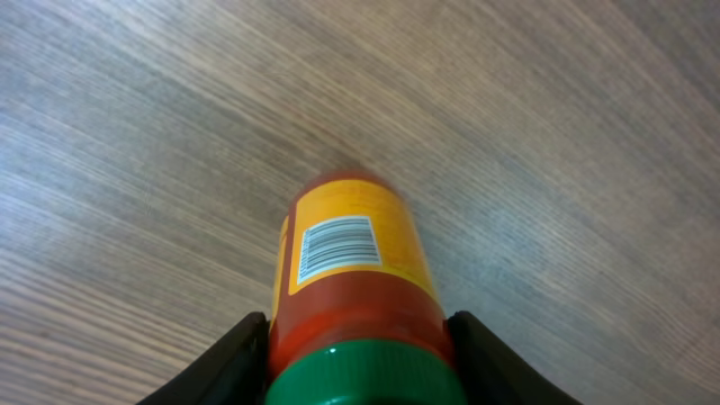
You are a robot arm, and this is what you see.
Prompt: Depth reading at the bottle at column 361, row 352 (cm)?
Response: 6.8

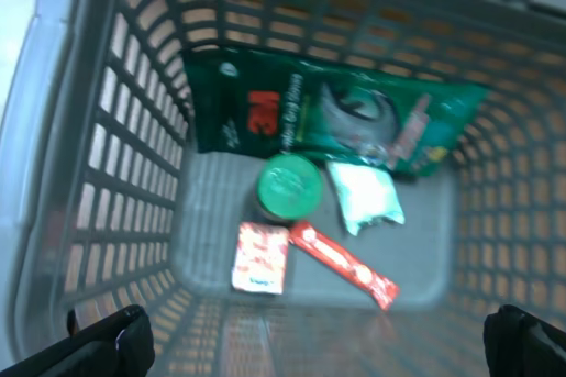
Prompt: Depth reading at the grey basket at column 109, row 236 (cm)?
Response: 24.1

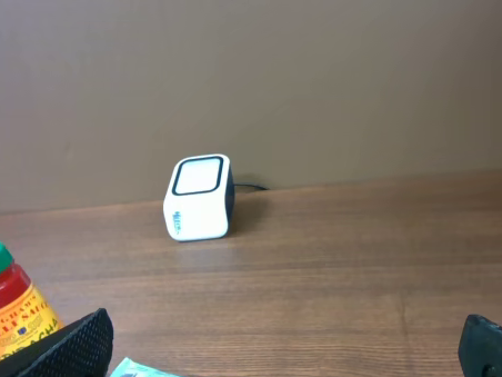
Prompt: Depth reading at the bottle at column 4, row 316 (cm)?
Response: 23.4

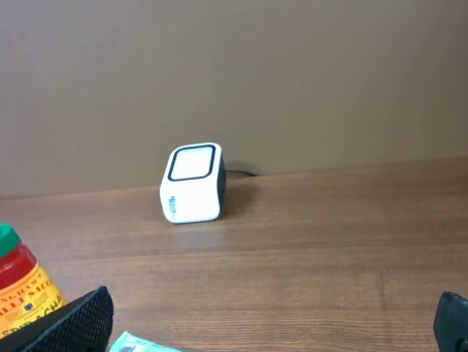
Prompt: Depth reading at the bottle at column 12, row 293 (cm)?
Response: 23.4

